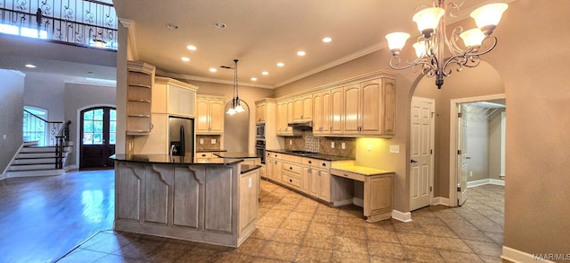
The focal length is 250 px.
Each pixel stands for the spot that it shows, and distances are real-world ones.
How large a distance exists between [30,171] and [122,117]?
6327 mm

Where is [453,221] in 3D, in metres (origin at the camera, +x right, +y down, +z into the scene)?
(2.60, 1.38, 3.82)

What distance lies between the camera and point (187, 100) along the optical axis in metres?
5.75

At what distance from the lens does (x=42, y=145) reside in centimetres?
893

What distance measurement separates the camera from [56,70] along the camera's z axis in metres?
5.84

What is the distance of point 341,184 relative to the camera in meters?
4.57

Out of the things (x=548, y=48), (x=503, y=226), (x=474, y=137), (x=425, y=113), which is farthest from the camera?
(x=474, y=137)

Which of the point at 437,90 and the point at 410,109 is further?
the point at 437,90

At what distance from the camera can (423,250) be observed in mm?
2834

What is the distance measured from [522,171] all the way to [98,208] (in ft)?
19.5

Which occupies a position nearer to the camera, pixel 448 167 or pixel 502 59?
pixel 502 59

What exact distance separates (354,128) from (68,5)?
8.20m

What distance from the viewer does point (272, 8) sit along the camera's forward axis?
9.90ft

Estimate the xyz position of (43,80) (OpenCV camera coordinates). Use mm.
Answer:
(-8548, -1813, 8811)

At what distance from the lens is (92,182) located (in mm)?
6462

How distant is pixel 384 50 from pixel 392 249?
2996mm

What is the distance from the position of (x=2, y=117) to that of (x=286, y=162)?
303 inches

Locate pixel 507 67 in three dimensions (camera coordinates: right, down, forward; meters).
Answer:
(2.40, -0.69, 2.67)

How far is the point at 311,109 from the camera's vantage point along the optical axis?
5421 millimetres

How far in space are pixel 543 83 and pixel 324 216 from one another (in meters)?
3.06

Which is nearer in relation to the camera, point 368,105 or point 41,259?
point 41,259

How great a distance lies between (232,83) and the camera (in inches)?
284

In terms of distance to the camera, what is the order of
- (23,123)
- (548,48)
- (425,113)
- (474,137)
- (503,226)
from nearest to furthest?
(548,48)
(503,226)
(425,113)
(474,137)
(23,123)
